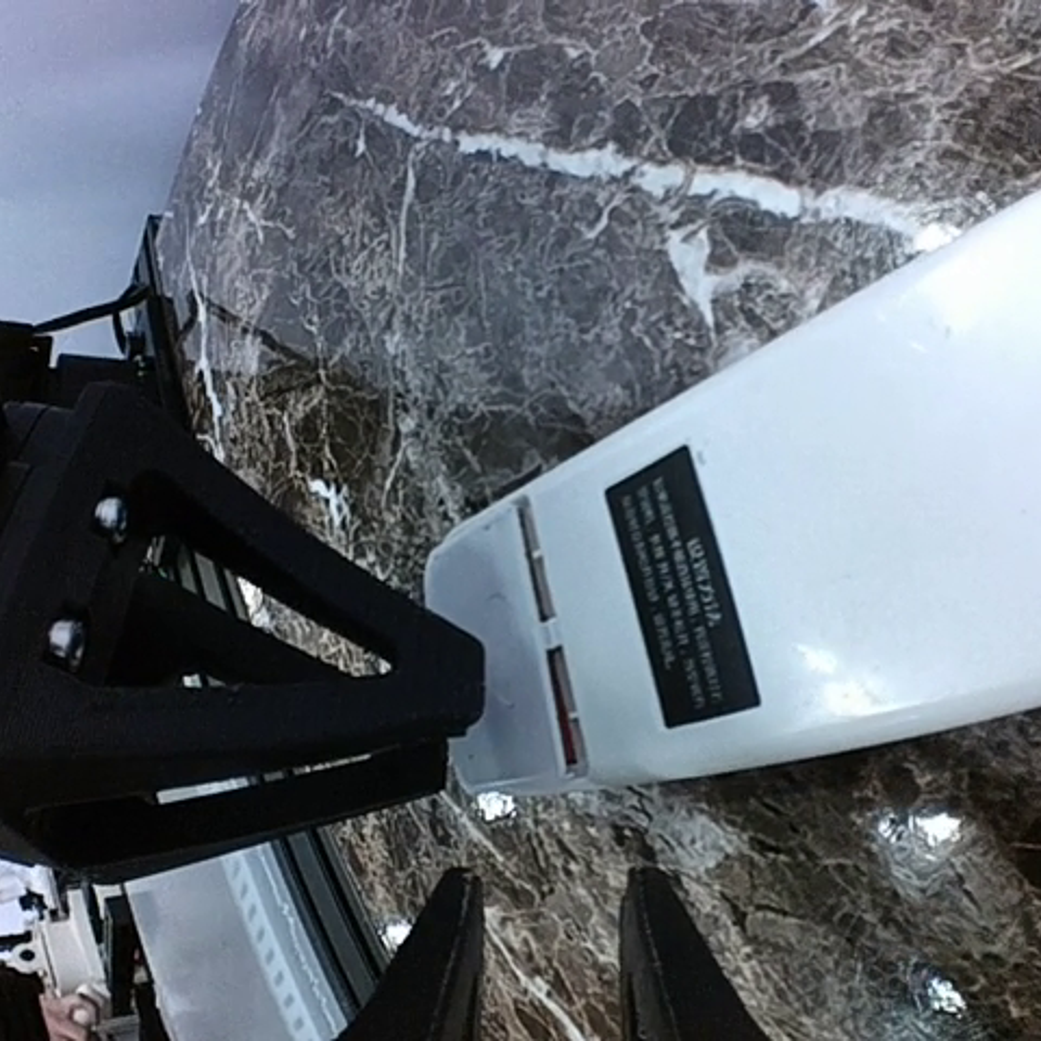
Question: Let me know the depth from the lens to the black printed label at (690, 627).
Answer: roughly 10.0 cm

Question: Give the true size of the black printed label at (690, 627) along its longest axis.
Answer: roughly 3.6 cm

